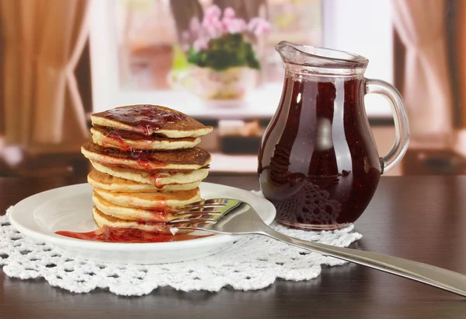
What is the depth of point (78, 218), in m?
0.828
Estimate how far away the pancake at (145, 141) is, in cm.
83.8
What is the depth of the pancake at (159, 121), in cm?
85.0
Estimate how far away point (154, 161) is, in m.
0.841
